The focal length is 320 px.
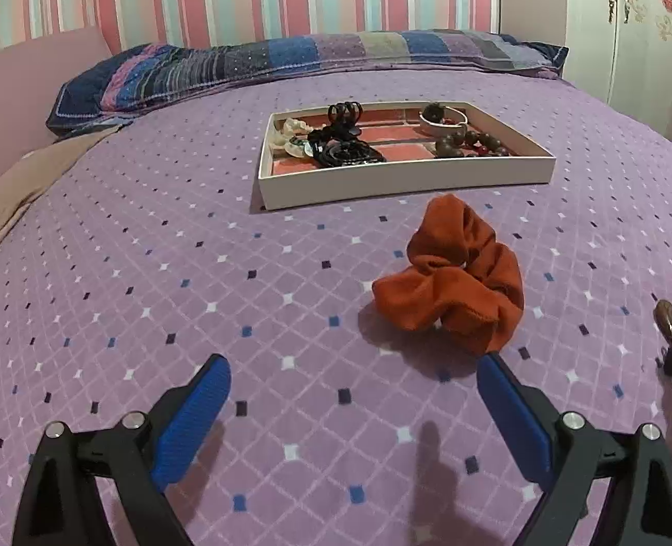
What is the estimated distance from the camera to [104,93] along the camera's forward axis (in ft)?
2.824

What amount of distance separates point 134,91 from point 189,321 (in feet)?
3.836

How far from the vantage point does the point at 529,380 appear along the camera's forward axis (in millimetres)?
148

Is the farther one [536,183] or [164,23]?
[164,23]

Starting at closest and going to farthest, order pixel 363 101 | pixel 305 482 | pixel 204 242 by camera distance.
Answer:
pixel 305 482
pixel 204 242
pixel 363 101

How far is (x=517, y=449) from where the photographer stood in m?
0.072

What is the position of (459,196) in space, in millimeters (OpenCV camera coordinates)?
(122, -76, 293)

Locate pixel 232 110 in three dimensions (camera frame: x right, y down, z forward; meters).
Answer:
(-0.249, -0.379, 0.655)

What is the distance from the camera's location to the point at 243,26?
1.242m

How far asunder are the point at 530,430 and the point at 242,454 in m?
0.127

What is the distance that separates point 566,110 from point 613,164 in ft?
1.177

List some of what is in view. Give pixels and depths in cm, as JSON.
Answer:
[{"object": "purple diamond-patterned bedspread", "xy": [144, 260], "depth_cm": 25.2}, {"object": "rust-orange fabric scrunchie", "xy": [452, 281], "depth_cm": 14.7}, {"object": "shallow white jewelry tray", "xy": [403, 177], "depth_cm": 29.0}]

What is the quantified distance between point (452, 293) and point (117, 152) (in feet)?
2.446

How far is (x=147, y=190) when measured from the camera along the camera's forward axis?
37.2 cm

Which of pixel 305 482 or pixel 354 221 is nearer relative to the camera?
pixel 305 482

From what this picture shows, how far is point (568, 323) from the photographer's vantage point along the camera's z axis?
16.9 cm

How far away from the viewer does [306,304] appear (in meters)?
0.203

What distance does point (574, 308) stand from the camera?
0.579 ft
